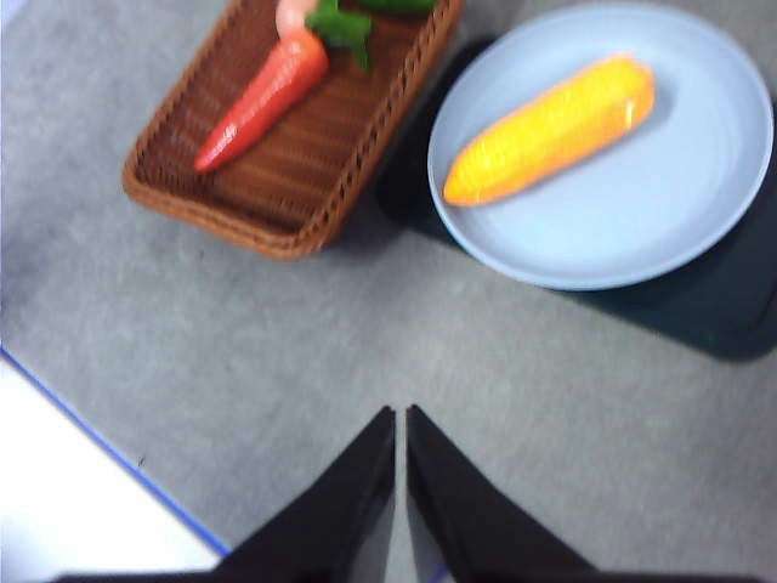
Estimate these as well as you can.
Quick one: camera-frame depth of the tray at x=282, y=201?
about 421 mm
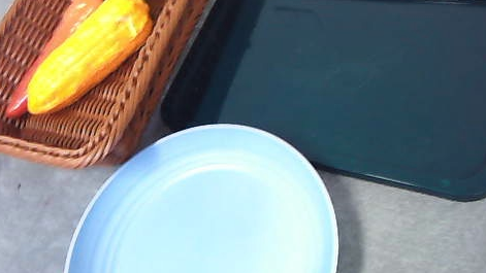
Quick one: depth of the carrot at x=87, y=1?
about 432 mm
